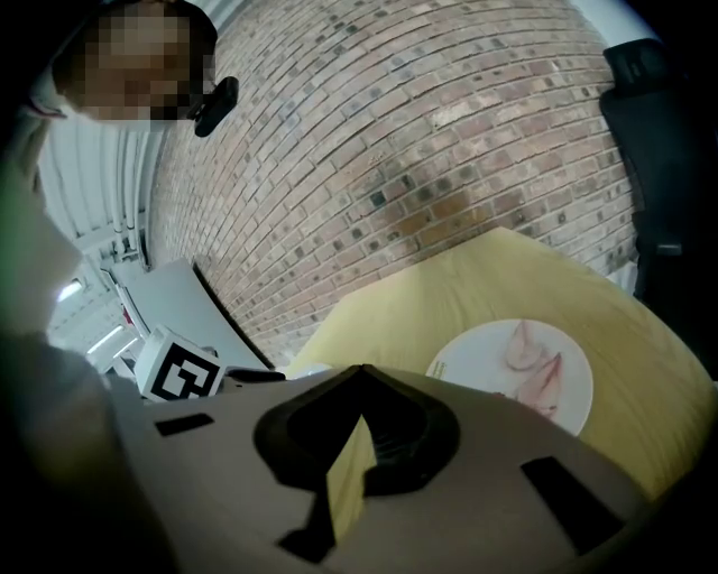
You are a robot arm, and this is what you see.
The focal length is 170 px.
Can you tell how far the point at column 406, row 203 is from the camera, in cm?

48.0 cm

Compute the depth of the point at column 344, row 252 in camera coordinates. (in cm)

61.3 cm

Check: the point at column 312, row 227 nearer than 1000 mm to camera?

yes

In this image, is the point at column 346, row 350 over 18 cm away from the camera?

yes

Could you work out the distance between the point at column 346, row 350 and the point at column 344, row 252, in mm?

378 mm

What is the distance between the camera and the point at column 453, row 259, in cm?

41.3 cm

